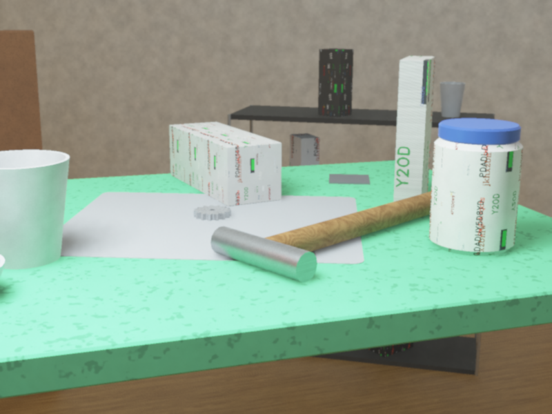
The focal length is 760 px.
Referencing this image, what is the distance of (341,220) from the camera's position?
0.749 m

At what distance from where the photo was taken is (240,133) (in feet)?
3.205

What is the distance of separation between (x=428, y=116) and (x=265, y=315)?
1.370 ft

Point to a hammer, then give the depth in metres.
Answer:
[313, 237], 0.713 metres

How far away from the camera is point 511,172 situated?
704mm

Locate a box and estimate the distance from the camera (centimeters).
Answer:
(226, 163), 88.6 centimeters

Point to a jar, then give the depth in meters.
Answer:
(475, 186), 0.702 meters

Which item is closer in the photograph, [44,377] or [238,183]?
[44,377]

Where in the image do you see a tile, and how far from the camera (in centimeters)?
(349, 179), 104.2 centimeters

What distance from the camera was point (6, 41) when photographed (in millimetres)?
1978

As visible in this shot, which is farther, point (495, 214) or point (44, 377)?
point (495, 214)

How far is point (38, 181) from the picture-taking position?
65.6cm

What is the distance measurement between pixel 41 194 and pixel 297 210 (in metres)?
0.316

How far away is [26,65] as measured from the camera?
6.586 feet

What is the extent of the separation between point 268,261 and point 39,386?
0.730 ft

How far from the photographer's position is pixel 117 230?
79.7 cm

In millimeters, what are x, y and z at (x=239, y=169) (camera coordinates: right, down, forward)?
(-43, -44, 893)

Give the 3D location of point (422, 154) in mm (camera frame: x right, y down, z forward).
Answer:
(169, -61, 881)

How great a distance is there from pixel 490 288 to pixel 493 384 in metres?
1.781

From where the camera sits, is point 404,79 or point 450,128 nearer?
point 450,128

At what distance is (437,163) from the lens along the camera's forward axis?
2.382 ft
